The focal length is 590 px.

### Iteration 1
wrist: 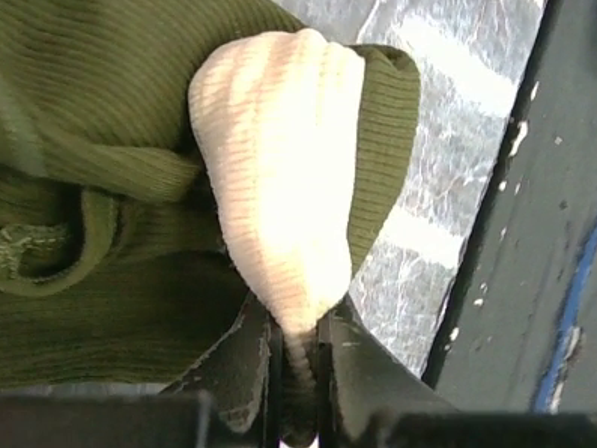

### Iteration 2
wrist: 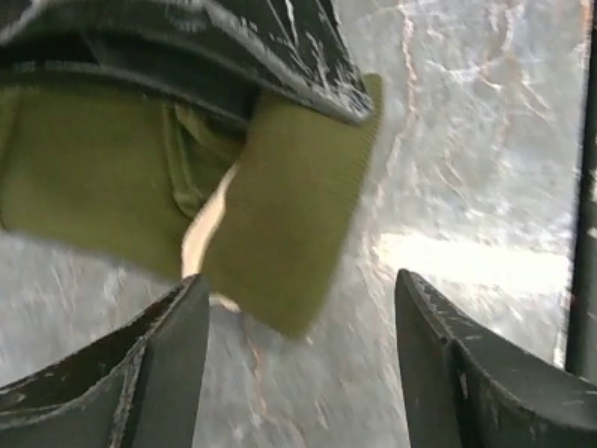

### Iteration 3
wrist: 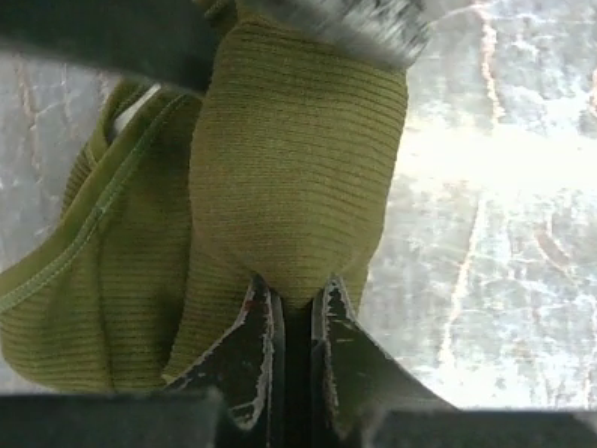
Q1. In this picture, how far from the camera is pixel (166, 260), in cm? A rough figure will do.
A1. Somewhere near 16 cm.

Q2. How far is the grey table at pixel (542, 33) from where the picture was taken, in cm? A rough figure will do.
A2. That's 17 cm.

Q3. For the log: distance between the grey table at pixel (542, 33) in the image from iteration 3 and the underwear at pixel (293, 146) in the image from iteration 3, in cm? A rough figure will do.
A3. Somewhere around 9 cm.

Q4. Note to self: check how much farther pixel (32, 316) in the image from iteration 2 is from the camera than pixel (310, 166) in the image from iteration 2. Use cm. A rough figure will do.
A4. Pixel (32, 316) in the image from iteration 2 is farther by 5 cm.

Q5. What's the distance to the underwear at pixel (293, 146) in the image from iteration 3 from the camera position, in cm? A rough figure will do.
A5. I'd say 13 cm.

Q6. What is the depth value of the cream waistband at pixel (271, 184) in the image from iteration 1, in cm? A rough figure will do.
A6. I'd say 11 cm.

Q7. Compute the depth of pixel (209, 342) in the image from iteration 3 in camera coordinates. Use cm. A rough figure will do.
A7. 15 cm or so.

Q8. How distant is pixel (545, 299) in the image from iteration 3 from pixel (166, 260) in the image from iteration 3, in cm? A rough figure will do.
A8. Close to 11 cm.

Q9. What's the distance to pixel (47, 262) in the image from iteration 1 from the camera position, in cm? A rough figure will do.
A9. Estimated at 11 cm.

